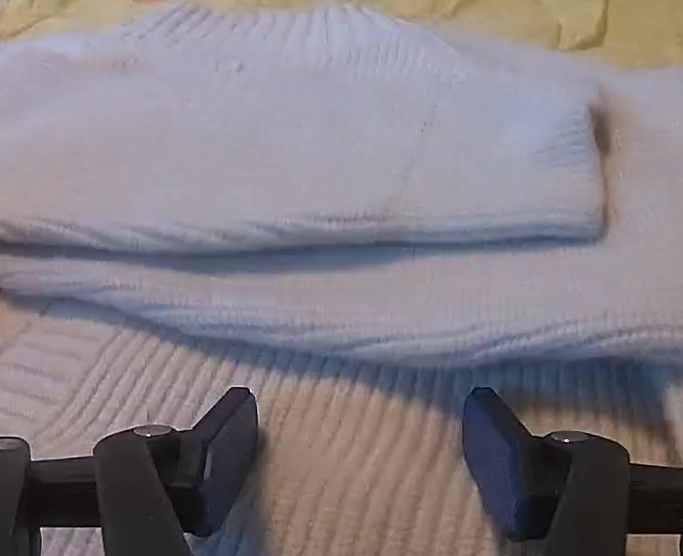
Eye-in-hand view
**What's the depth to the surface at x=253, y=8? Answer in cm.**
40.7 centimeters.

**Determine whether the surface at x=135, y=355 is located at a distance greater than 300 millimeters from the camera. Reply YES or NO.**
NO.

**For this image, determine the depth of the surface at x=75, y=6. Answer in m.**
0.451 meters.

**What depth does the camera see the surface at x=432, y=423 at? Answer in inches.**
6.1 inches.

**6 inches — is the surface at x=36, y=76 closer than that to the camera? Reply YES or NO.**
NO.

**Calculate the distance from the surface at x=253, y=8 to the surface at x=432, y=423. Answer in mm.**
331 millimeters.

